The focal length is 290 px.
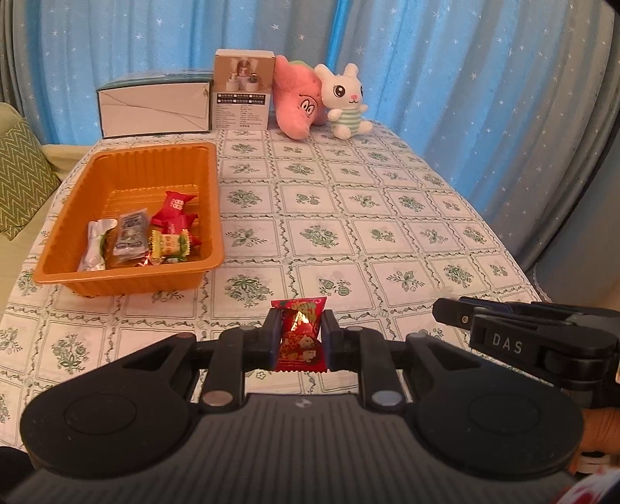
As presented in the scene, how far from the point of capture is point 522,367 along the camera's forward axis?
10.8cm

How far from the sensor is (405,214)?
486 millimetres

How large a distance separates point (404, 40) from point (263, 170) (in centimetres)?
67.5

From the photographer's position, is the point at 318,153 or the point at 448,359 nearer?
the point at 448,359

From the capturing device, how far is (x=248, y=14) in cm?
67.0

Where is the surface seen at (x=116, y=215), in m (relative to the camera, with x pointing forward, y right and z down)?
(0.374, -0.282, -0.045)

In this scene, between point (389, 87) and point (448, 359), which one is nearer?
point (448, 359)

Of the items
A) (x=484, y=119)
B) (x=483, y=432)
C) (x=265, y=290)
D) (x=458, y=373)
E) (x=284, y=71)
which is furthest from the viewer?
(x=484, y=119)

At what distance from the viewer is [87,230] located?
0.318m

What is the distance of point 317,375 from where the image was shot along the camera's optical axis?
26.2cm

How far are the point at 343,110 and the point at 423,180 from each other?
24.8 cm

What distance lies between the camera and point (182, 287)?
0.977 ft

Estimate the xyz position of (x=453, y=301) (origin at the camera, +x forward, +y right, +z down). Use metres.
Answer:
(0.192, 0.113, 0.043)

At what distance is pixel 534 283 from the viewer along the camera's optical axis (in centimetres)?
103.5

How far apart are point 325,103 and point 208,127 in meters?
0.279

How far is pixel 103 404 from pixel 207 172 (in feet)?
1.223

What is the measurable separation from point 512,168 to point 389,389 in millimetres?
1308

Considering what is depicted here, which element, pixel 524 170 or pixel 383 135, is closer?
pixel 383 135

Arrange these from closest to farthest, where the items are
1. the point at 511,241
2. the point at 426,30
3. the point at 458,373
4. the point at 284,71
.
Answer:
the point at 458,373 < the point at 284,71 < the point at 426,30 < the point at 511,241

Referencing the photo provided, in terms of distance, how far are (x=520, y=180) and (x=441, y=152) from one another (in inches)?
16.70

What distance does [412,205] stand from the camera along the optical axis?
0.512m

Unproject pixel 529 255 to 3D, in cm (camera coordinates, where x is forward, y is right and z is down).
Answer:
(110.7, 112.3, 5.3)

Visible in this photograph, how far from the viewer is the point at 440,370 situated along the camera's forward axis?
0.222 ft
